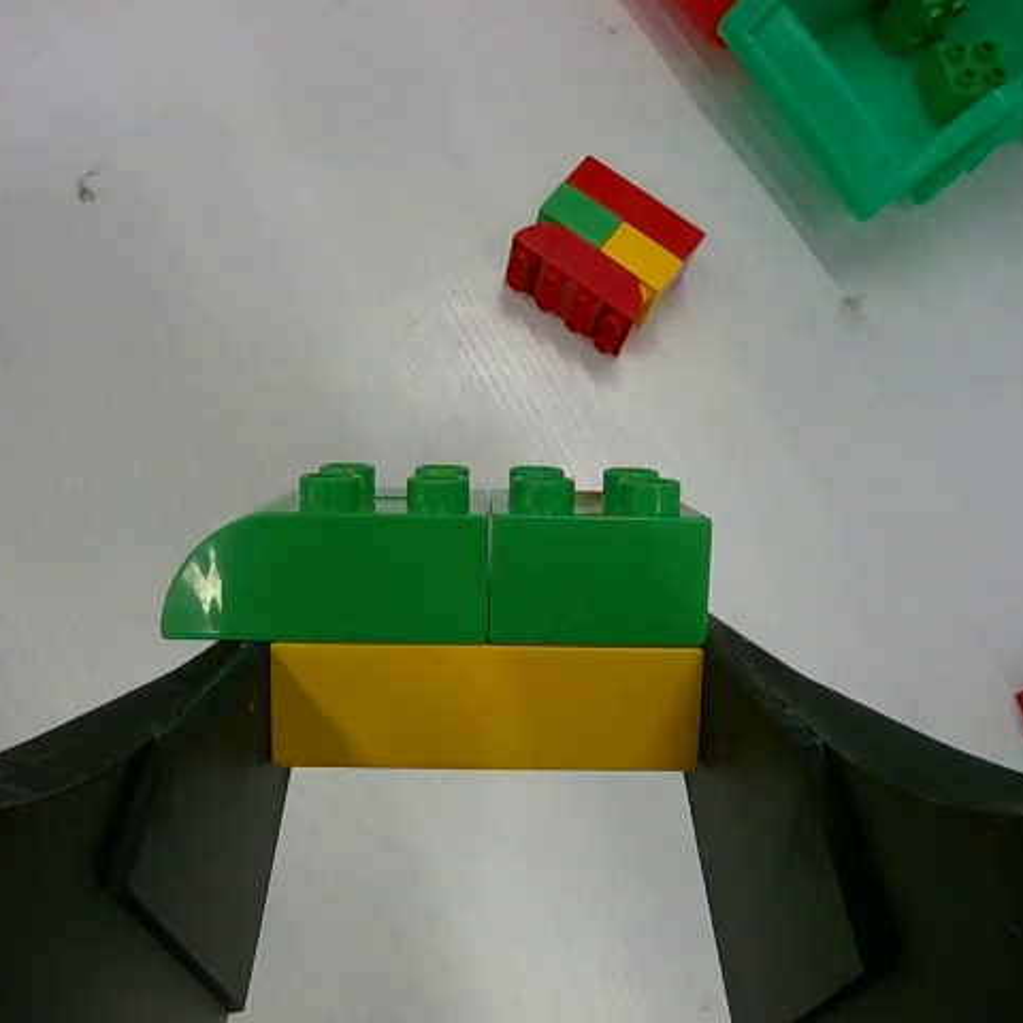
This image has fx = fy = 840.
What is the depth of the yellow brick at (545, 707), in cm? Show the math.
Physical span ≈ 6.3 cm
Edge pixels: (273, 704), (697, 710)
Apparent span = √((697 − 273)² + (710 − 704)²) = 424 px
Distance = focal length × physical span ÷ apparent span = 840 × 6.3 ÷ 424 = 12.5 cm
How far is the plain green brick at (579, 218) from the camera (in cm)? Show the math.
Physical span ≈ 3.0 cm
Edge pixels: (549, 198), (608, 237)
Apparent span = √((608 − 549)² + (237 − 198)²) = 71 px
Distance = focal length × physical span ÷ apparent span = 840 × 3.0 ÷ 71 = 35.5 cm
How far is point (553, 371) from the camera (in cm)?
36.8
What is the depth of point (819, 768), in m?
0.08
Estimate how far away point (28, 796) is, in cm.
6.7
